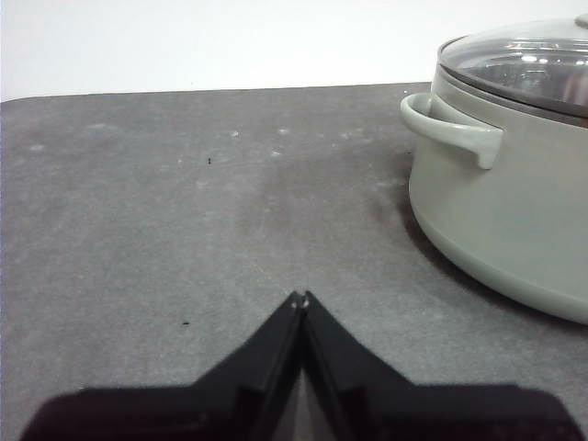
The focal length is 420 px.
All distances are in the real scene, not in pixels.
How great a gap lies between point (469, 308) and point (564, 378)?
6.7cm

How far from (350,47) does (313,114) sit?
0.641ft

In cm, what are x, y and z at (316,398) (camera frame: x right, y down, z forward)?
(0.4, 4.2, 9.9)

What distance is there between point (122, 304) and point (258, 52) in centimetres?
55.4

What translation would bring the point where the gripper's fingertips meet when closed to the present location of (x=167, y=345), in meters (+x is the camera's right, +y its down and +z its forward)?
(-0.084, 0.052, 0.133)

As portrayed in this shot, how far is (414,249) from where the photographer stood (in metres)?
0.347

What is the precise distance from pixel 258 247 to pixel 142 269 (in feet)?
0.302

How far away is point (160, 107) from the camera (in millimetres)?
653

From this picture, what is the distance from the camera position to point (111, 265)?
33.1 centimetres

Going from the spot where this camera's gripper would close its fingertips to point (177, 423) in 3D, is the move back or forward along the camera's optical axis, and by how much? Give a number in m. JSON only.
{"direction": "back", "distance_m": 0.081}

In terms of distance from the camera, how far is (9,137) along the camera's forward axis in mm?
557

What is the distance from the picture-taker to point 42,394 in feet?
0.778

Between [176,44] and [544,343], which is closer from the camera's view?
[544,343]

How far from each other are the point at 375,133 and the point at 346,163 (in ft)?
0.326

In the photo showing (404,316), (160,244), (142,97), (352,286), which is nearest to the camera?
(404,316)

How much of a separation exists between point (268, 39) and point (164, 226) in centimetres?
46.5

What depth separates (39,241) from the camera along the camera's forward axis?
0.358 meters

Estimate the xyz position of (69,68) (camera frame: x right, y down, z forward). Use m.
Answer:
(-0.384, -0.253, 0.695)

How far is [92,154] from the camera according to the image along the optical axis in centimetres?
50.6

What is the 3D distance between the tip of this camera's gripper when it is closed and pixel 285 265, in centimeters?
19.8

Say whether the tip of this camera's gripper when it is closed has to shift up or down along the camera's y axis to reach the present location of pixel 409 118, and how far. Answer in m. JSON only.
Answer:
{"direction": "up", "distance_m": 0.089}

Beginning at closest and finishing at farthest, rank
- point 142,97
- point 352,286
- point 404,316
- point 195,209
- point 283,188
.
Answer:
point 404,316 → point 352,286 → point 195,209 → point 283,188 → point 142,97

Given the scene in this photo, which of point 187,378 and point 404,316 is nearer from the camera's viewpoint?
point 187,378

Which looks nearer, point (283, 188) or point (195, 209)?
point (195, 209)

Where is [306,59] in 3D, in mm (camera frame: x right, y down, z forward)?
(10, -285, 737)

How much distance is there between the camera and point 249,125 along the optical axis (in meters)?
0.588

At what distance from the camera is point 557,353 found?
0.259m
